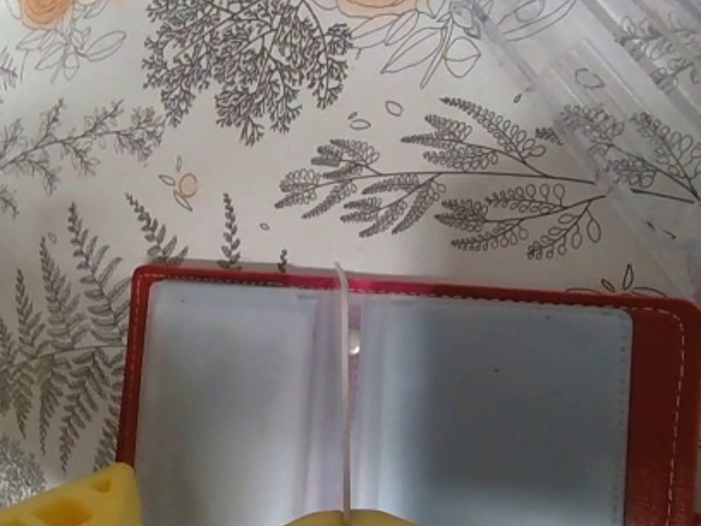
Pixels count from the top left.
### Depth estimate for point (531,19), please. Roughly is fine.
16 centimeters

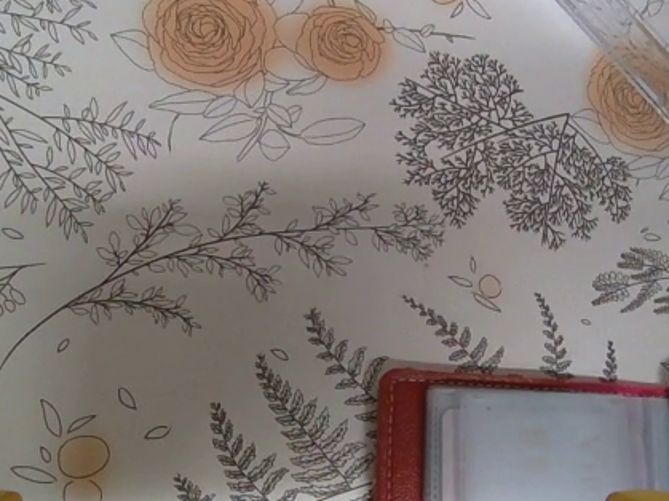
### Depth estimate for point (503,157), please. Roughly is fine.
20 centimeters

